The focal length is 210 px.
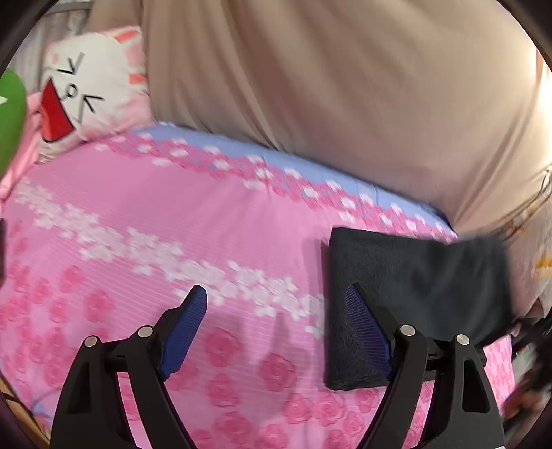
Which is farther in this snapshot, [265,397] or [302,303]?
[302,303]

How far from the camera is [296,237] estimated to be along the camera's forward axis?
0.320m

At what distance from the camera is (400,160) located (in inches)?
17.19

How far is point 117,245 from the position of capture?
21.1cm

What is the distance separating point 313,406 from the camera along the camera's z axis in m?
0.153

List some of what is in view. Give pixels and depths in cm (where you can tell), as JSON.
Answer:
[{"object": "dark grey folded pants", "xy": [414, 287]}, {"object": "pink flowered bedsheet", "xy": [173, 224], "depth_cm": 26.5}, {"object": "green cushion", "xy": [10, 114]}, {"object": "beige curtain", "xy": [345, 86], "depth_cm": 33.8}, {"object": "white bunny cushion", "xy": [86, 83]}]

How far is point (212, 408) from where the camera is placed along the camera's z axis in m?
0.130

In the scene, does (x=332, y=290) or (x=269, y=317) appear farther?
(x=332, y=290)

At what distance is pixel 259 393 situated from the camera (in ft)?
0.503

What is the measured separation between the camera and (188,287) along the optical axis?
210mm

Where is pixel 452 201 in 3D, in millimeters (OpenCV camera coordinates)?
(557, -97, 509)

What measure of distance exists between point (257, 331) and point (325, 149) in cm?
43.9

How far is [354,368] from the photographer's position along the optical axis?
0.535 ft

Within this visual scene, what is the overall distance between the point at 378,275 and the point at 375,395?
0.152m

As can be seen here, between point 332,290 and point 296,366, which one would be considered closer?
point 296,366

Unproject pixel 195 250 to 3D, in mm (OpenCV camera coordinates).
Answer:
(-100, 22, 248)

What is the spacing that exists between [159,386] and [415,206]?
705 mm

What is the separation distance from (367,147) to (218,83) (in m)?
0.379
